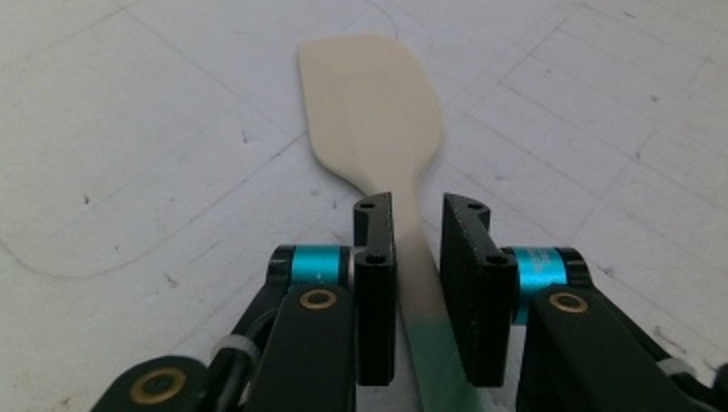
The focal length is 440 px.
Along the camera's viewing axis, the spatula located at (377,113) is 138 millimeters out.
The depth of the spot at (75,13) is 171 millimeters.
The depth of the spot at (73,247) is 117 millimeters.
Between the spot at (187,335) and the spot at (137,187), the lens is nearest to the spot at (187,335).
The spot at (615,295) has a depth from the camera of 107 millimeters.
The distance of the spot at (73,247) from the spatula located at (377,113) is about 94 millimeters.
